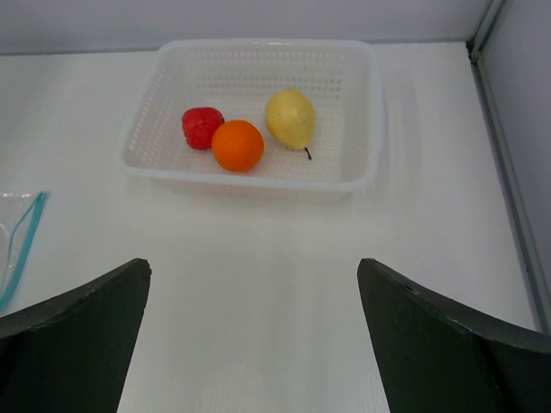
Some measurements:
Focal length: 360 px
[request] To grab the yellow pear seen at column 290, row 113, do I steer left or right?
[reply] right
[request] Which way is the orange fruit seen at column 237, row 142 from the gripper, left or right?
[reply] left
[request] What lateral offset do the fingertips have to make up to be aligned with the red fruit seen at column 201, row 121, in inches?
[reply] left by 3.3
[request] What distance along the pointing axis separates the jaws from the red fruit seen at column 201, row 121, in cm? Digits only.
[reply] 37.2
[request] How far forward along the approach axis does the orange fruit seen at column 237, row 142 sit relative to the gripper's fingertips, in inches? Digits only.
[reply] 12.6
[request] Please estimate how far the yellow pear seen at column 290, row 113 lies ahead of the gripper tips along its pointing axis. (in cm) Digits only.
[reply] 36.5
